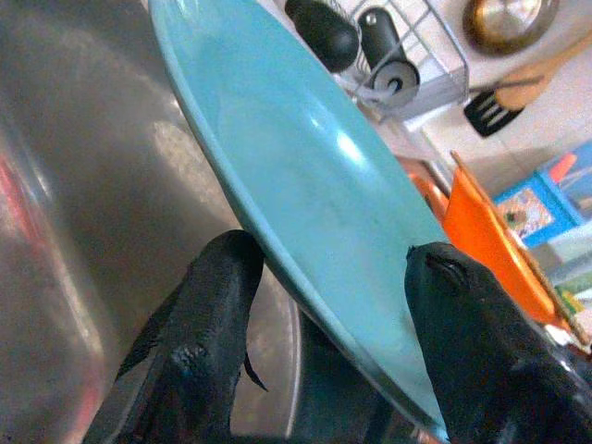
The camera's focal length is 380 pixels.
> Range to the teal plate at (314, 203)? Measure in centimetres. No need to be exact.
about 18 cm
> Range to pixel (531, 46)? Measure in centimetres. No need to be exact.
about 64 cm
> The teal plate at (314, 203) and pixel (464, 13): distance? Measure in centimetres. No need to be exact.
about 69 cm
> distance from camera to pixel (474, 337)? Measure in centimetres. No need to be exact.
about 7 cm
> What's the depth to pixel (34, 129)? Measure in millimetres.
about 242 mm
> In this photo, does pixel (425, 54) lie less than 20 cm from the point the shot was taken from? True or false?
false
